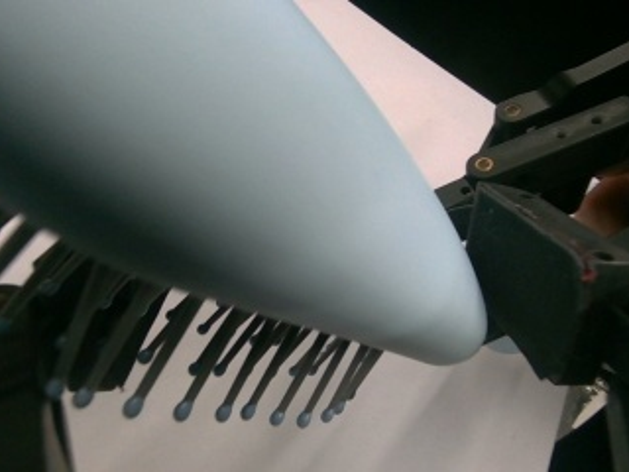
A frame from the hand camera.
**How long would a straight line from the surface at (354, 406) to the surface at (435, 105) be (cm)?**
29.2

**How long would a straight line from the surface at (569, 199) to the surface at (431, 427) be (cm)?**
11.6

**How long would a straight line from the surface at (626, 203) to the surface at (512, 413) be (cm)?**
12.2

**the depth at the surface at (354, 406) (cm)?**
18.8

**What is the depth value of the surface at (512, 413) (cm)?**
21.7

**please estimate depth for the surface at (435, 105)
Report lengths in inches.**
15.3

